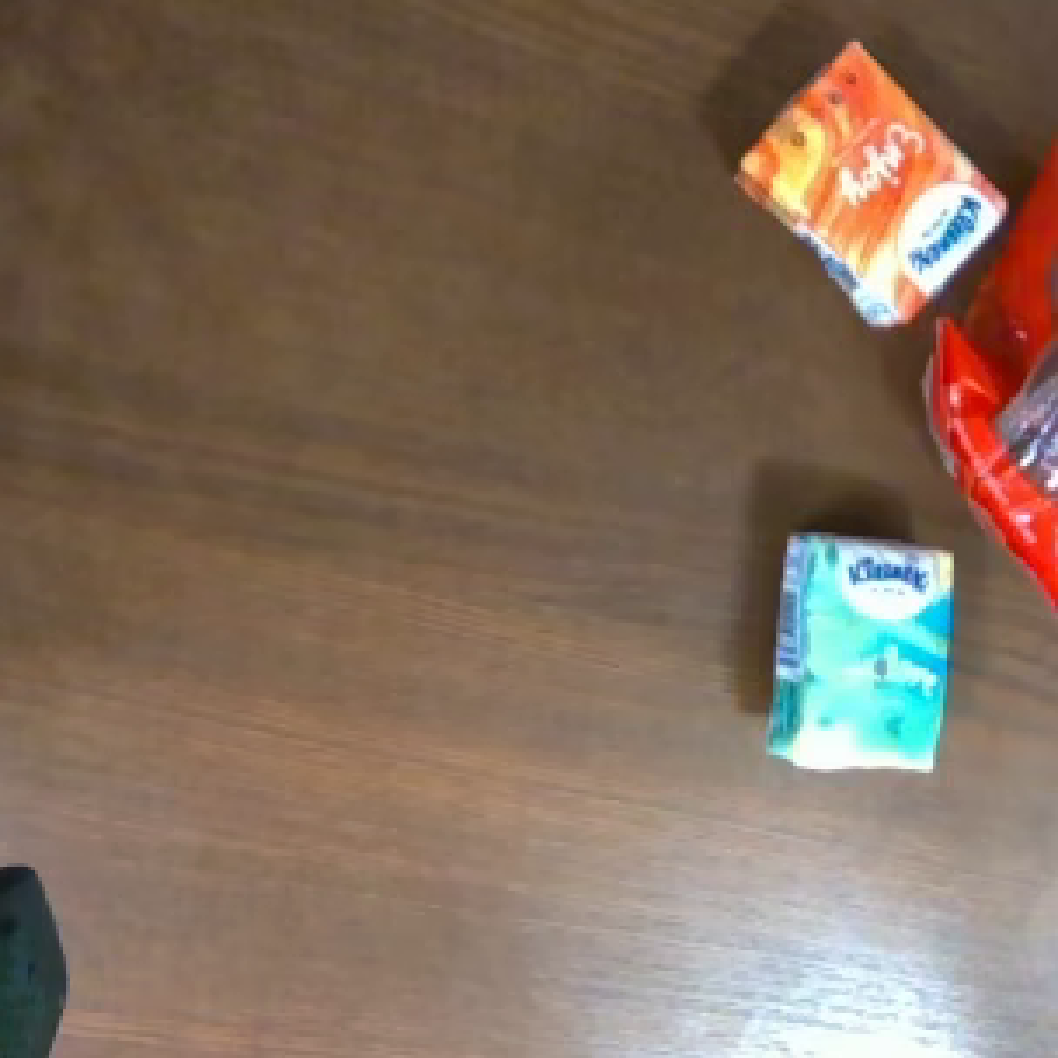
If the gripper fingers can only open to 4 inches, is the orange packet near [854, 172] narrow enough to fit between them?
yes

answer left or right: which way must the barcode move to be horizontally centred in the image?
left

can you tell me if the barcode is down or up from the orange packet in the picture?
down

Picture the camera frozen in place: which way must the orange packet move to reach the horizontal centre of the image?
left

